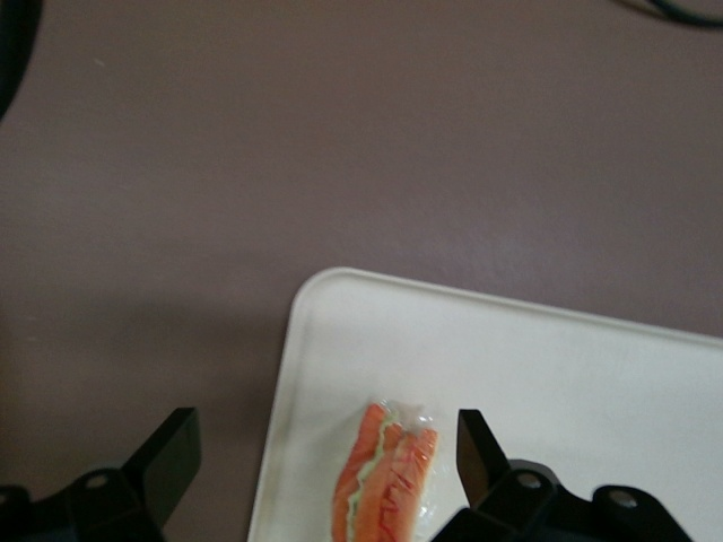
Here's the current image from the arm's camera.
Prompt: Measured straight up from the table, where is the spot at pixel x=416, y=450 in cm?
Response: 2.9

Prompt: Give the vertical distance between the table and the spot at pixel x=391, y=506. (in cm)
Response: 7.1

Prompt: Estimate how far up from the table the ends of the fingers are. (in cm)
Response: 13.6

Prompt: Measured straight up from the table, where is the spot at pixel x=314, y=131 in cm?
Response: 0.0

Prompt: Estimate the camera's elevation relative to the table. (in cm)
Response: 30.1

